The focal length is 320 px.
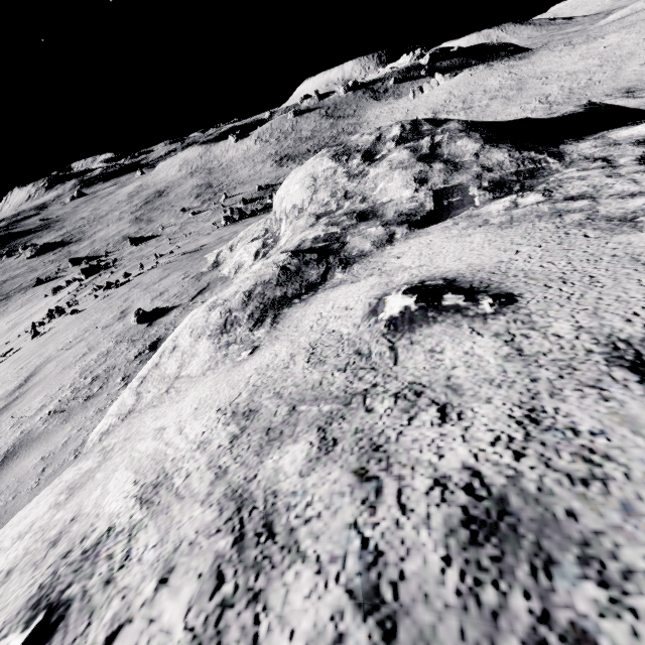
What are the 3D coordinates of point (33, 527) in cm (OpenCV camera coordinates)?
(-195, 138, 217)

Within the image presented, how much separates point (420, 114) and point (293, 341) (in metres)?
74.8

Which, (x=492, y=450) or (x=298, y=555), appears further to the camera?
(x=492, y=450)

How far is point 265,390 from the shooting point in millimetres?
2172

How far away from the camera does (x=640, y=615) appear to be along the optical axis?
72 cm

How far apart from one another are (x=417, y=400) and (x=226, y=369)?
191 centimetres

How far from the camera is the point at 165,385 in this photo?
3.42 meters

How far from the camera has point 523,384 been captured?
140 cm

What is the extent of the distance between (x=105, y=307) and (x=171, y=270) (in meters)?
2.39

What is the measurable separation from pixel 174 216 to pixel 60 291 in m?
29.9

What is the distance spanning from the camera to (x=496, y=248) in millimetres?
2674

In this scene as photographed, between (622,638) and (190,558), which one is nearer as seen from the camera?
(622,638)

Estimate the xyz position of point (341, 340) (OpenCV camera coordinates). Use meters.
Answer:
(0.14, 0.13, 2.34)

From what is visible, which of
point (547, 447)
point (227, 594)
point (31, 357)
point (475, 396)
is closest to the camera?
point (227, 594)

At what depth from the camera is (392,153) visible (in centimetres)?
595

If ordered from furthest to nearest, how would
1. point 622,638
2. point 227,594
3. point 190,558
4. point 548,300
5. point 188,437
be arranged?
point 188,437 > point 548,300 > point 190,558 > point 227,594 > point 622,638

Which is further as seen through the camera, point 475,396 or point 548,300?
point 548,300

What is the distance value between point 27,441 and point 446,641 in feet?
17.2

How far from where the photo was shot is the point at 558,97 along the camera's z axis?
40.1 m

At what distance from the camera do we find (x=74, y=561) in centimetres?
149

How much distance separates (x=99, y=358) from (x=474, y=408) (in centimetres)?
651

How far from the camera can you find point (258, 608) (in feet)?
3.20

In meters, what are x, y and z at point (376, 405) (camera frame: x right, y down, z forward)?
(0.27, 0.42, 1.62)
